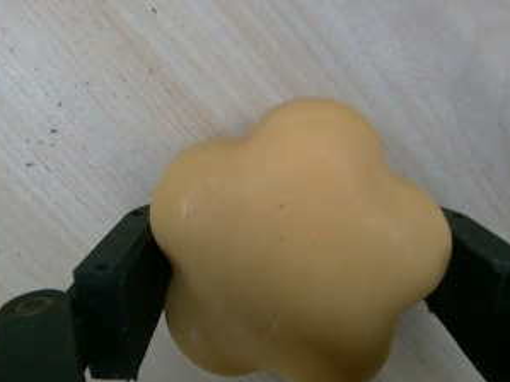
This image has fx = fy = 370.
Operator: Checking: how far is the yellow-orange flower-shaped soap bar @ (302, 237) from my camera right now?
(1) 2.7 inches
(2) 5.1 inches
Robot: (1)
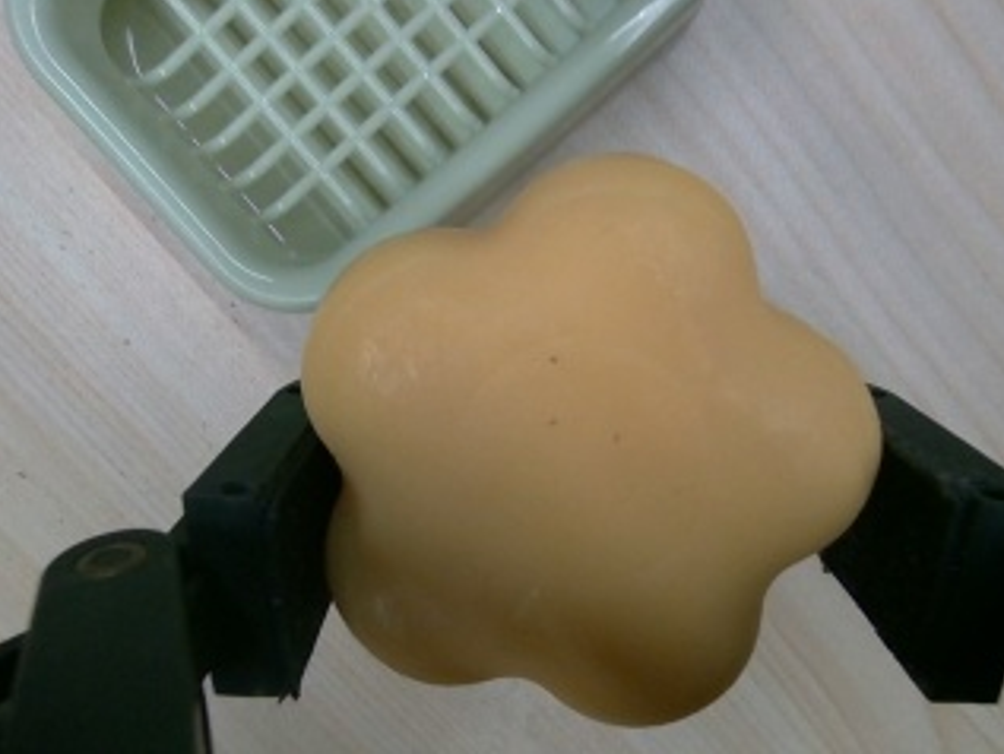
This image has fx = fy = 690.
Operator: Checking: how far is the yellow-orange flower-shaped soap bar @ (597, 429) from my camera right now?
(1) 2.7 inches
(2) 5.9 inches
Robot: (1)
